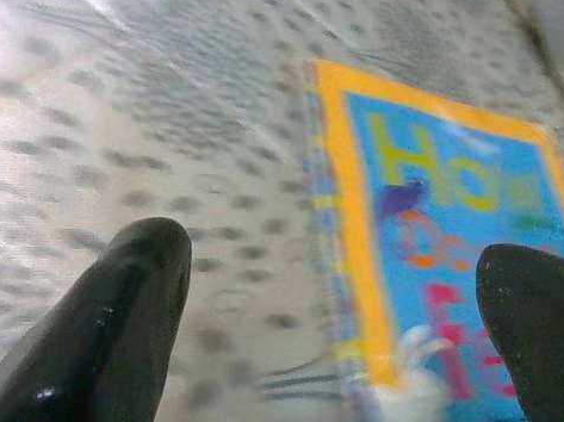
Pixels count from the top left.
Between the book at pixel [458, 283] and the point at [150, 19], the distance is 0.16 m.
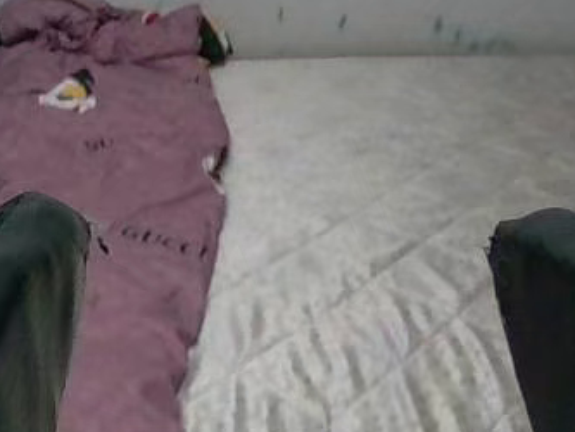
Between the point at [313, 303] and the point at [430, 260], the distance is 0.15 m.
